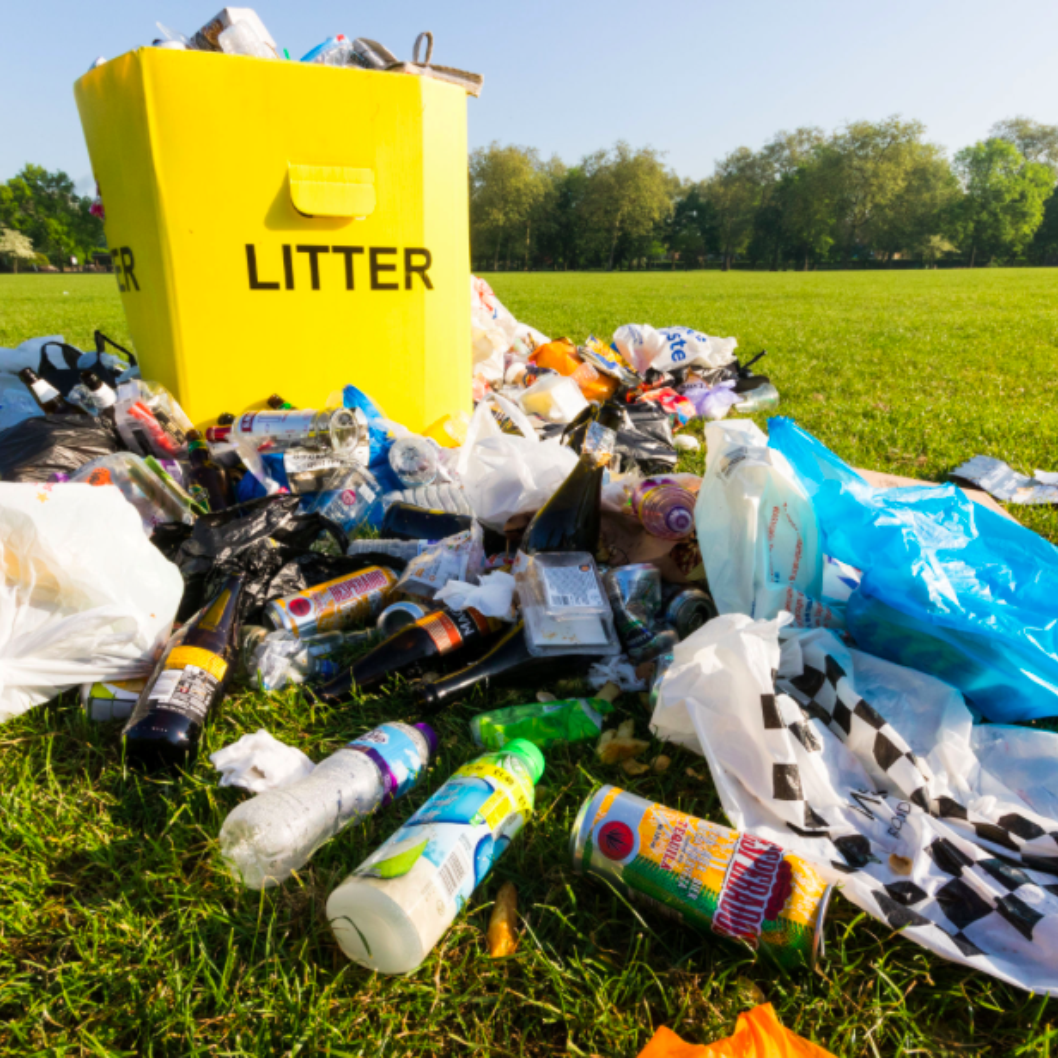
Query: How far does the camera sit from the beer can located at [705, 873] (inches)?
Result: around 20.6 in
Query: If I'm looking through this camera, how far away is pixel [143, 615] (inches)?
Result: around 28.6 in
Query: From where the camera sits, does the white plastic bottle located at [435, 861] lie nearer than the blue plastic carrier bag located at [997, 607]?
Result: yes
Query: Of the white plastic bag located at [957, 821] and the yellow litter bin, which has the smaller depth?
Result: the white plastic bag
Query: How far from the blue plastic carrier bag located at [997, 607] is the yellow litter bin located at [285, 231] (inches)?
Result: around 34.9 in
